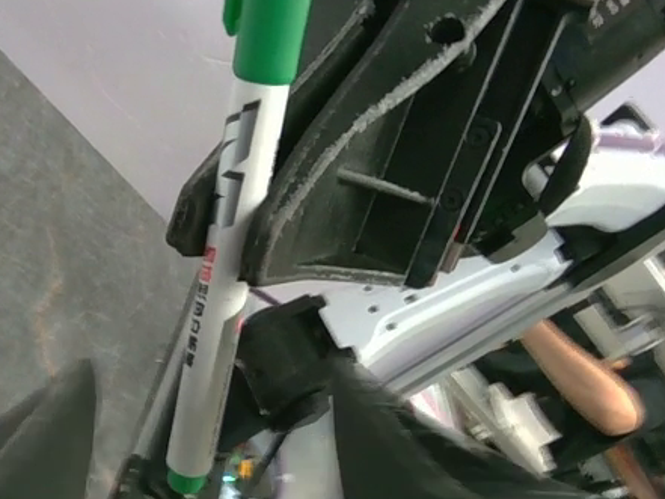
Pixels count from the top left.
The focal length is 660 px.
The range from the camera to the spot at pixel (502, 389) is 150.9 cm.
